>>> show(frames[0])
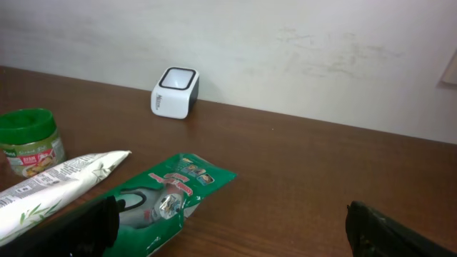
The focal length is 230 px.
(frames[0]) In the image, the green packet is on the left.
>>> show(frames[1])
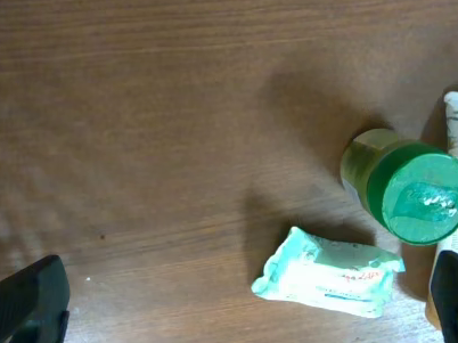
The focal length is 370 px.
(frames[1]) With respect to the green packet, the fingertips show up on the left side of the frame.
